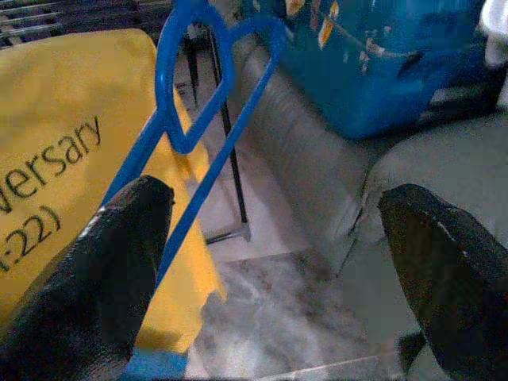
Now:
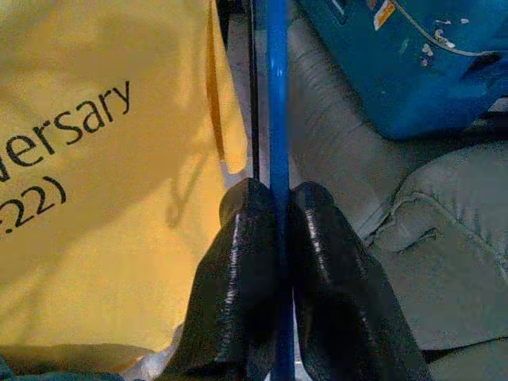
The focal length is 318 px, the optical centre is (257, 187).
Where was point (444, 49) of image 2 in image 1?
[376, 54]
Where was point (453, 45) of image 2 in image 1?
[383, 49]
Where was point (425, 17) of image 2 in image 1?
[357, 30]
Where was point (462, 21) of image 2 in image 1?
[385, 28]
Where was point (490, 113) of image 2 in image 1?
[434, 103]
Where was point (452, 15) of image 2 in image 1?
[377, 24]
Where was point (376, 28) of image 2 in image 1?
[321, 46]
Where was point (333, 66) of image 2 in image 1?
[293, 84]
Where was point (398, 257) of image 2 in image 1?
[380, 247]
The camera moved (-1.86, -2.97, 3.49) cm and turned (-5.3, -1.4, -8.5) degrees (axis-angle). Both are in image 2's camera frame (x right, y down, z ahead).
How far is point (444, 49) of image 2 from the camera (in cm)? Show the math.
Same point in image 1: (376, 54)
Lens distortion: small
Corrected for the turn = (376, 54) rotated by (5.3, 1.4, 8.5) degrees = (412, 38)
Disparity in x = 412 - 444 = -32 px
Pixels from centre = 412 - 257 = 155 px
Depth = (focal length × move right - pixels from centre × move ahead) / disparity = (318 × (-1.86) - 155 × 3.49) / (-32) = (-591.48 - 540.95) / (-32) = -1132.43 / (-32) = 35.4 cm
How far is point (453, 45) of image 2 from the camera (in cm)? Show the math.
Same point in image 1: (383, 49)
Lens distortion: small
Corrected for the turn = (383, 49) rotated by (5.3, 1.4, 8.5) degrees = (420, 33)
Disparity in x = 420 - 453 = -33 px
Pixels from centre = 420 - 257 = 163 px
Depth = (focal length × move right - pixels from centre × move ahead) / disparity = (318 × (-1.86) - 163 × 3.49) / (-33) = (-591.48 - 568.87) / (-33) = -1160.35 / (-33) = 35.2 cm
